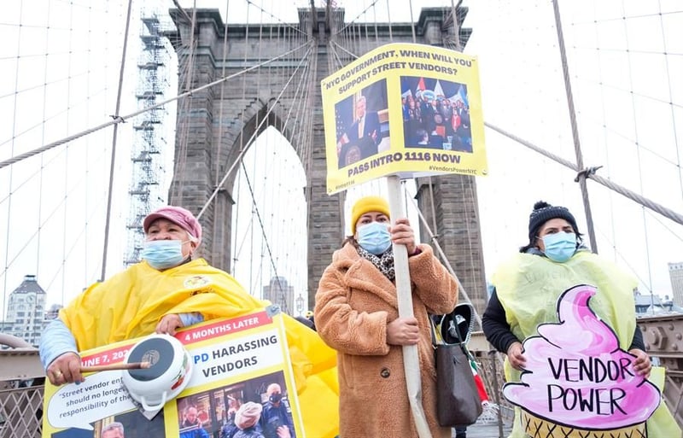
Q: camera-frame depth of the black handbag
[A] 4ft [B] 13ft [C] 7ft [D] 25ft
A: C
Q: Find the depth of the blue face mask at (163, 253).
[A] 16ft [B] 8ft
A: B
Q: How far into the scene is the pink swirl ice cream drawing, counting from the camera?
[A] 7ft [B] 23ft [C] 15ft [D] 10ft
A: A
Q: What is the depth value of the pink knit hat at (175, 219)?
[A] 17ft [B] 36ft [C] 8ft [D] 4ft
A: C
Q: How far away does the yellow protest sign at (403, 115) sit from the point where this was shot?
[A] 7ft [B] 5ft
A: A
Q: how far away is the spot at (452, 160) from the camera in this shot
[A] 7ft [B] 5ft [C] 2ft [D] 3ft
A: A
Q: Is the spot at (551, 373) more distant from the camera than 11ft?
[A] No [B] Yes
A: A
